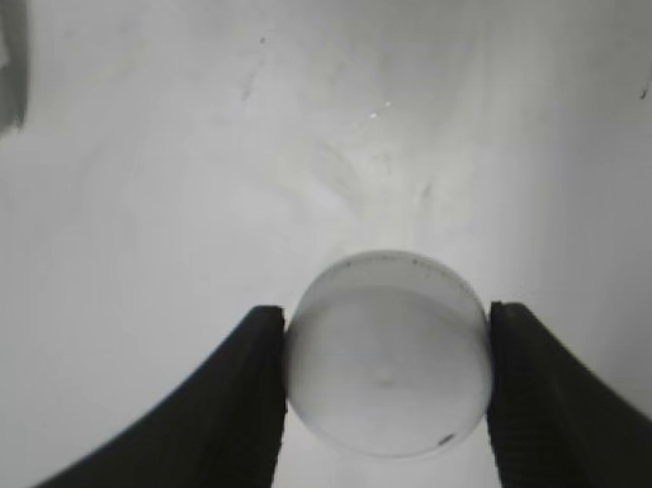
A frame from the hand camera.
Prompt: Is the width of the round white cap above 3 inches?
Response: No

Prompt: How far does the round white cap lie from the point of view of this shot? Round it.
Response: I'd estimate 4 inches.

